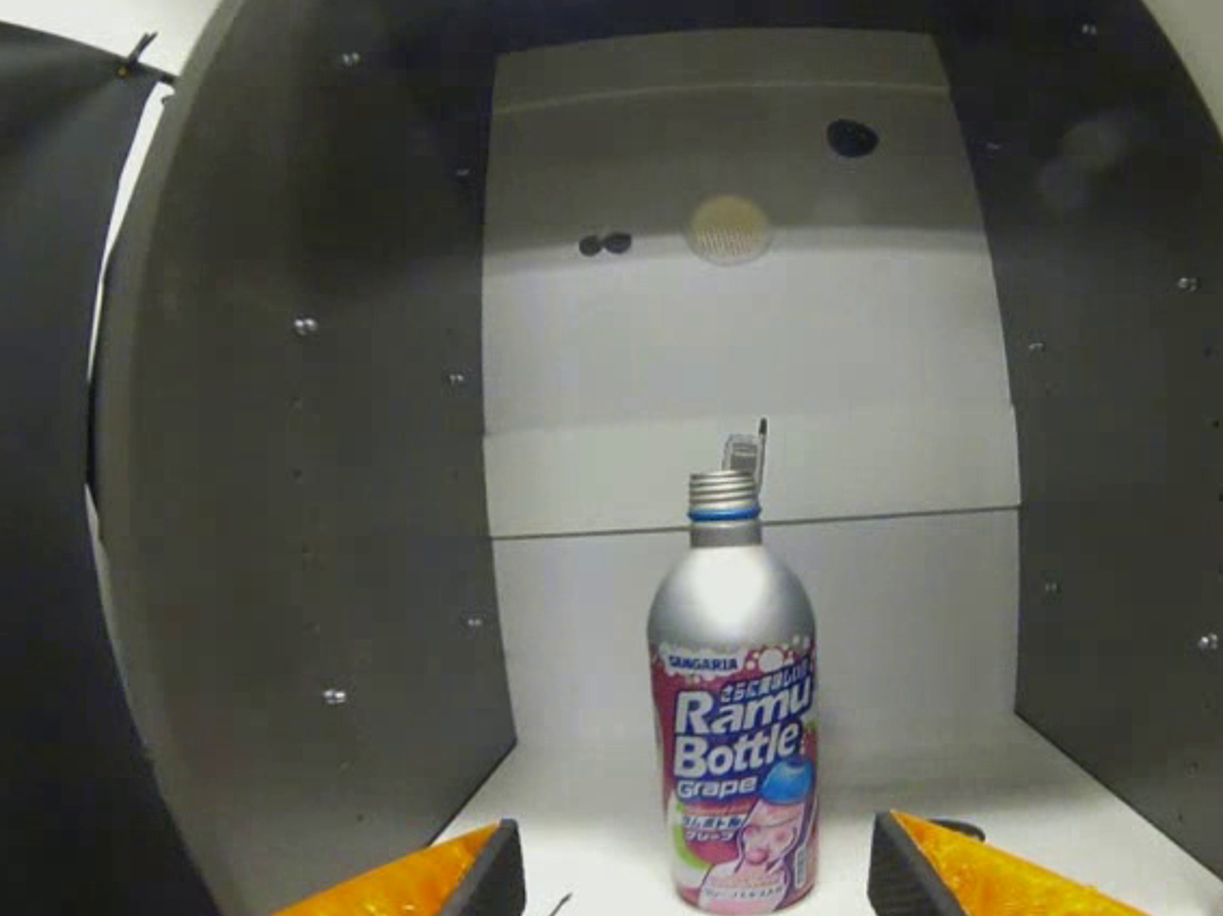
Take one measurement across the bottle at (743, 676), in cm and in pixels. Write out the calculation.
Actual size ~ 5.7 cm
Opposite edges: (650, 685), (818, 670)
Apparent size = sqrt((818 - 650)**2 + (685 - 670)**2) = 169 px
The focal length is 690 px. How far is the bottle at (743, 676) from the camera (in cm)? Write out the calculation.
Depth = focal length * actual size / apparent size = 690 * 5.7 / 169 = 23.3 cm
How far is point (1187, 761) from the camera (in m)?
0.219
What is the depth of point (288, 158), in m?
0.186
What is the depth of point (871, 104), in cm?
39.9
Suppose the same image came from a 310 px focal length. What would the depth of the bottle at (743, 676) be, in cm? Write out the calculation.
Depth = focal length * actual size / apparent size = 310 * 5.7 / 169 = 10.5 cm
